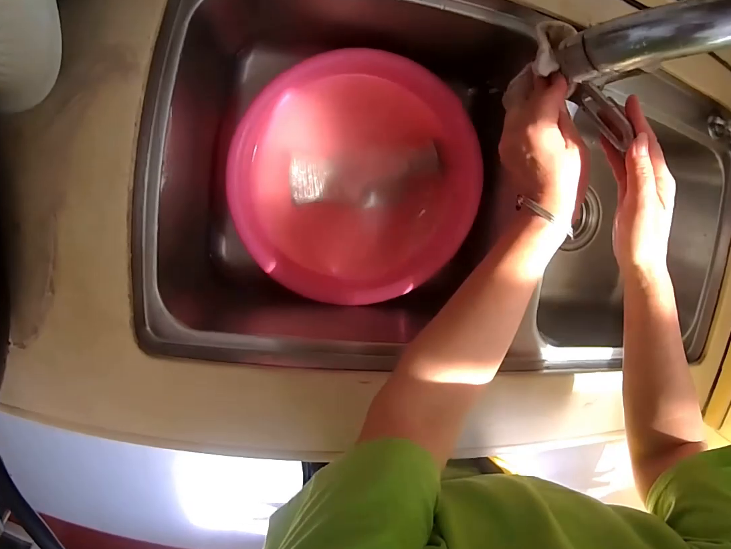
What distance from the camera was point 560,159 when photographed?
0.276 m

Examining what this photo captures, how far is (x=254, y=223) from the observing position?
469mm

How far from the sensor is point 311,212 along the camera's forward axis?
0.502 metres

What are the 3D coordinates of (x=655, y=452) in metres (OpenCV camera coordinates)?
(0.253, 0.161, 0.276)

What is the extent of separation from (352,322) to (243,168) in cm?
22.5

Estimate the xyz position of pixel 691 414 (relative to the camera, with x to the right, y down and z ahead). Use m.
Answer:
(0.284, 0.125, 0.265)

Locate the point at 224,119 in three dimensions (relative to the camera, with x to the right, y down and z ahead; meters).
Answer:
(-0.182, -0.192, 0.472)

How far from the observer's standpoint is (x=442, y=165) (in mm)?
488

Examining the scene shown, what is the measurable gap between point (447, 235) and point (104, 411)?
43.8 centimetres

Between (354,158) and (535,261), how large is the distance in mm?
262

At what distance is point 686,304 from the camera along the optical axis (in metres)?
0.476

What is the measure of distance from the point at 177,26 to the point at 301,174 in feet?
0.779

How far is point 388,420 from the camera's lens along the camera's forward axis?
284 millimetres

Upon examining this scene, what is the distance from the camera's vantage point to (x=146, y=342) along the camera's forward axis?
0.348 m

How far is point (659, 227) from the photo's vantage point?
247 millimetres

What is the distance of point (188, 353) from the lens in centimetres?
36.7
